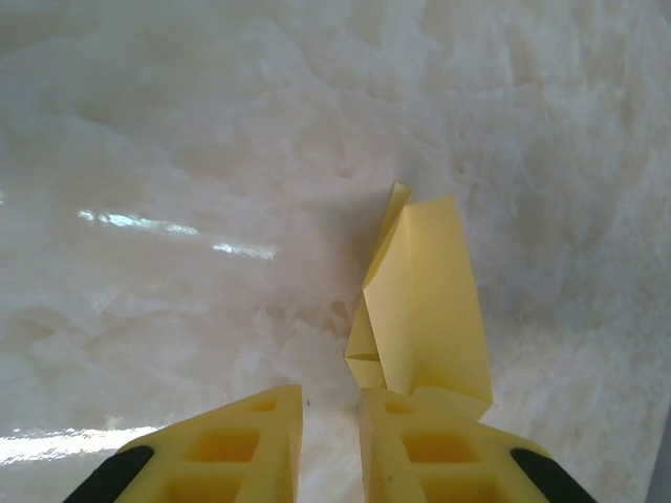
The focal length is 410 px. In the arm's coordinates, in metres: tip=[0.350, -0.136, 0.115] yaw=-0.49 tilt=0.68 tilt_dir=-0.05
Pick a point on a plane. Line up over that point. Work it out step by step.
Plane: at (426, 304)
Going straight down, the gripper lands at: (188, 298)
Offset right in the image ≈ 0.099 m
Offset up in the image ≈ -0.009 m
Image right, in the arm's axes = (cos(yaw), sin(yaw)) = (cos(-0.49), sin(-0.49)) = (0.882, -0.471)
Image up, in the arm's axes = (-sin(yaw), cos(yaw)) = (0.471, 0.882)
Move = offset right × image right + offset up × image up = 0.099 × (0.882, -0.471) + (-0.009) × (0.471, 0.882) = (0.083, -0.055) m
New position = tip + move = (0.350, -0.136) + (0.083, -0.055) = (0.433, -0.191) m
Length of the move = √(0.083² + (-0.055)²) = 0.100 m
Lined up already (within 0.02 m)? 0.100 ≥ 0.02, so no
